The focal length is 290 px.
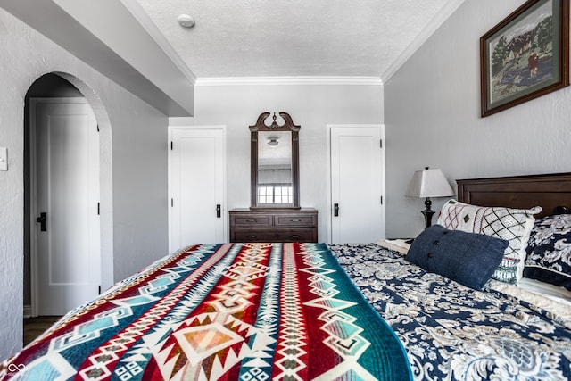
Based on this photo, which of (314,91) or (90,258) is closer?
(90,258)

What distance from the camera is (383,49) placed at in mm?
3021

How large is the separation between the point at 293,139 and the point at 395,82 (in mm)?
1389

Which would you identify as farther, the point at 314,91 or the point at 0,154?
the point at 314,91

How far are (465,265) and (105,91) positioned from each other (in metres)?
2.80

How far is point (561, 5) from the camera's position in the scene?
1388mm

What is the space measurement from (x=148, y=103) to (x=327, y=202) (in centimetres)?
245

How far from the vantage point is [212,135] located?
380cm

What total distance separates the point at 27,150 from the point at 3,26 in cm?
156

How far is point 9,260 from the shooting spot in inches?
61.1

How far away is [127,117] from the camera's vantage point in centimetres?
271

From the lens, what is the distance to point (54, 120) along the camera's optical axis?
2721 millimetres

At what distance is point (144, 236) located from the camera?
305cm

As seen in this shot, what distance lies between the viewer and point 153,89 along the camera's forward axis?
273cm

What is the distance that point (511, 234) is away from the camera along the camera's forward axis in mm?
1270

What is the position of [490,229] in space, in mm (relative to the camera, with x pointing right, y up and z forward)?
(986, -189, 1372)

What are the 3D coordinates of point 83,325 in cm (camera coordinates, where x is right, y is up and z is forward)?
(-62, -41, 88)

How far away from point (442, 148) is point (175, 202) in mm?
3150

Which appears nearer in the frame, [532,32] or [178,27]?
[532,32]

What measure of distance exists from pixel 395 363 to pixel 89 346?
78 centimetres

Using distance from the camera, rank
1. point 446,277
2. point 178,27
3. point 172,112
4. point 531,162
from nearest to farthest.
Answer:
point 446,277
point 531,162
point 178,27
point 172,112

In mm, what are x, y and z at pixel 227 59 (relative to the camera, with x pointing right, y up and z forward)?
(-658, 1477, 3209)

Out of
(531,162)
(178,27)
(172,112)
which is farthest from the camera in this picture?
(172,112)
